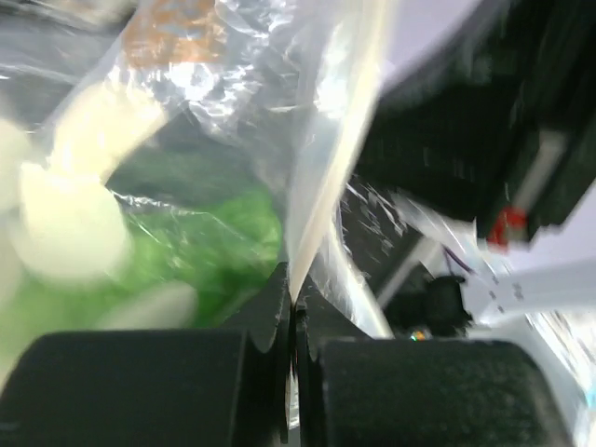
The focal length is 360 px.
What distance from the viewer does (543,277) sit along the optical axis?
400 mm

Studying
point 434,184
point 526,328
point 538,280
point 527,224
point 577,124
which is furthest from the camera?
point 526,328

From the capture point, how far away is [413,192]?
16.1cm

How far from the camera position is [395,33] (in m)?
0.632

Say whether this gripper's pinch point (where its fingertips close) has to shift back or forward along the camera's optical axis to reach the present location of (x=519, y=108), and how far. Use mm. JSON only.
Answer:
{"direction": "back", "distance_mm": 28}

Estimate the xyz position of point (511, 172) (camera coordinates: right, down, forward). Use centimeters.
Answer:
(7.4, -1.9, 12.6)

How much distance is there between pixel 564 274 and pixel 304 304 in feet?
1.335

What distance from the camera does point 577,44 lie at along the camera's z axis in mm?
101

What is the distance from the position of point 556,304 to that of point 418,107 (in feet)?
1.166

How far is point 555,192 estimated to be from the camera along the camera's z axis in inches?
4.76

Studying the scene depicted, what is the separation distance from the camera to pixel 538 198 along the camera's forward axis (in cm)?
12.5

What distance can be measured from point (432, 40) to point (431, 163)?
0.554 meters

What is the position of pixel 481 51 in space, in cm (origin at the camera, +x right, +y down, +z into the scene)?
(6.0, -5.8, 11.9)

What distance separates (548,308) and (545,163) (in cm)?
35.2

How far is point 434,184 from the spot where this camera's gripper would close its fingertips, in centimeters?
7.1

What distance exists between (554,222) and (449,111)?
0.055 metres

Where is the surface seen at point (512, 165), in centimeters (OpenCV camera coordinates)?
(7.4, -2.1, 12.6)

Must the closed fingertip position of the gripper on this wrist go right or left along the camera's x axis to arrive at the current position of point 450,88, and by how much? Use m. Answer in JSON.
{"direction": "right", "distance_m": 0.057}

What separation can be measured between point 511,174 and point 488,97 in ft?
0.094

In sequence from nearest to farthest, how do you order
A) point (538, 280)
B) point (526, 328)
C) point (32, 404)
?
1. point (32, 404)
2. point (538, 280)
3. point (526, 328)

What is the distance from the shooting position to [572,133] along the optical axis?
4.28 inches

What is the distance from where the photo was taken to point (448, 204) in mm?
152

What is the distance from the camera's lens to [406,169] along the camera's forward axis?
161 mm

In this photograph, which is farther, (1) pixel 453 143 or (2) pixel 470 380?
(1) pixel 453 143

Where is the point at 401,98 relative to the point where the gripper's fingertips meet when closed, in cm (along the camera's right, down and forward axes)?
(4.3, -7.1, -0.4)

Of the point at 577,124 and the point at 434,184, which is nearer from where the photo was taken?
the point at 577,124

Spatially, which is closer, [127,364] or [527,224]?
[127,364]
